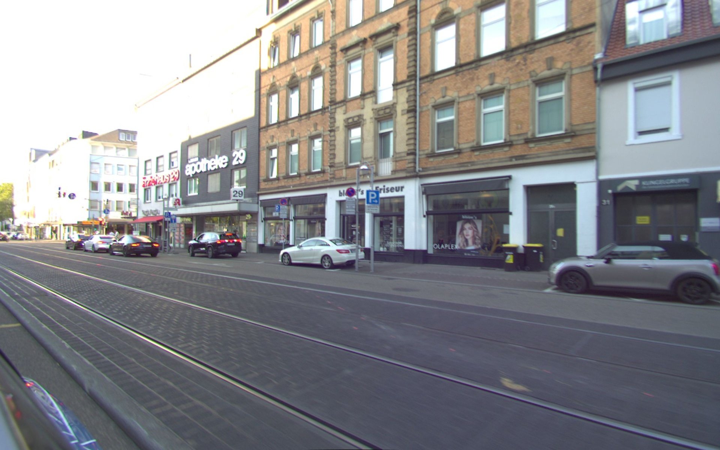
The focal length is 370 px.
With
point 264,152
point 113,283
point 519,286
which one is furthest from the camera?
point 264,152

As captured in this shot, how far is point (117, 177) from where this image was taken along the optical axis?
64.8 metres

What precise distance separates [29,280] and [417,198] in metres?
15.0

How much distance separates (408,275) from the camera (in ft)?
48.6

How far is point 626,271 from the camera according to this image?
9.44 metres

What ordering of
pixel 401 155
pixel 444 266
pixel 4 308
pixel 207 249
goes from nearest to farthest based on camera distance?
pixel 4 308, pixel 444 266, pixel 401 155, pixel 207 249

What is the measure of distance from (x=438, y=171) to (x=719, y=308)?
1107 centimetres

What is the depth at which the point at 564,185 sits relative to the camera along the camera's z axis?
1447 cm

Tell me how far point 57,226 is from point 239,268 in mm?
70520

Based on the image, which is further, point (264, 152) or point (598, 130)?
point (264, 152)

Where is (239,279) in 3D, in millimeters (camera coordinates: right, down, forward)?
(-3645, 1713, 11881)

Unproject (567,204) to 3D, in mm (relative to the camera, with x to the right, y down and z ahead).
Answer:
(8190, -716, 14345)

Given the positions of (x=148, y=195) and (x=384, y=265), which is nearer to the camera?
(x=384, y=265)

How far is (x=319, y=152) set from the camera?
77.4 ft

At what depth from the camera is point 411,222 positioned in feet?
60.3

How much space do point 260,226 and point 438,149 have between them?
48.2 ft

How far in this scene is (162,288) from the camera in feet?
32.0

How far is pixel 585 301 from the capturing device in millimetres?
9325

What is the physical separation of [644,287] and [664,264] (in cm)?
68

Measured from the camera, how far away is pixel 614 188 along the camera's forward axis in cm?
1302

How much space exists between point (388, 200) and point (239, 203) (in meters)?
11.6

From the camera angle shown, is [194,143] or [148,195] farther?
[148,195]

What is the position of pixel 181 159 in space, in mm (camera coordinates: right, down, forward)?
(-16672, -6016, 36060)
